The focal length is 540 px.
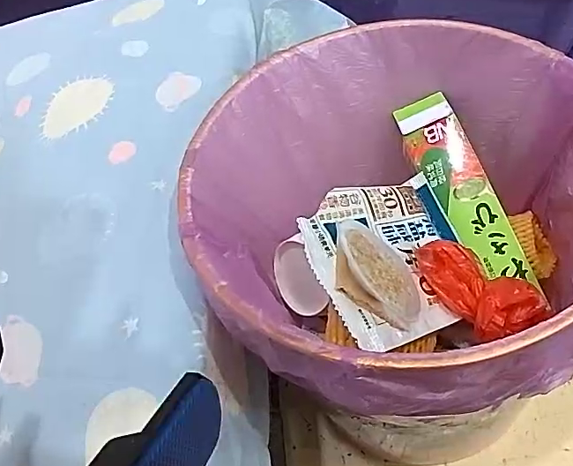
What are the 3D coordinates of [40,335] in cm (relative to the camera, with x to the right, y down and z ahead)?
(-13.8, 5.4, 27.5)

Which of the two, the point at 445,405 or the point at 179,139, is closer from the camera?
the point at 445,405

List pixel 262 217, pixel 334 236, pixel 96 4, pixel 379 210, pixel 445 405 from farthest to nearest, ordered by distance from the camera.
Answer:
pixel 96 4
pixel 262 217
pixel 379 210
pixel 334 236
pixel 445 405

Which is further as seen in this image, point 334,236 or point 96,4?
point 96,4

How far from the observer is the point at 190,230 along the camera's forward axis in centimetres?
26.0

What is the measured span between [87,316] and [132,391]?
0.053m

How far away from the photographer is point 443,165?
13.69 inches

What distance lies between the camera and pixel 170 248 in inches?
11.69

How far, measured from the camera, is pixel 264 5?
1.584 ft

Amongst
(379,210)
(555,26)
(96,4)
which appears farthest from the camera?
(555,26)

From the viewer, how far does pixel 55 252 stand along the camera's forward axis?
309 millimetres

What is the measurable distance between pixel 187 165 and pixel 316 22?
0.312 m

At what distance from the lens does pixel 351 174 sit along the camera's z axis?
384mm

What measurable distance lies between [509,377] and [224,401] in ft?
0.463

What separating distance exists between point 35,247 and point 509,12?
580 millimetres

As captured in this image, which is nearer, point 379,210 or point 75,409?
point 75,409

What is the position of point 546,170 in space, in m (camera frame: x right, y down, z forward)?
(0.173, -0.043, 0.336)

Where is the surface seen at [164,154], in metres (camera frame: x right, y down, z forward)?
(-0.080, -0.049, 0.346)

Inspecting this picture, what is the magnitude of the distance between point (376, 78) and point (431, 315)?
0.168m

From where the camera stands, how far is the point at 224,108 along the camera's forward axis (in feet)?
1.049

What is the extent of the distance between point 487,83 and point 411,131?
0.201 ft

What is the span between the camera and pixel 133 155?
34.9 cm

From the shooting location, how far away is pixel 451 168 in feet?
1.133
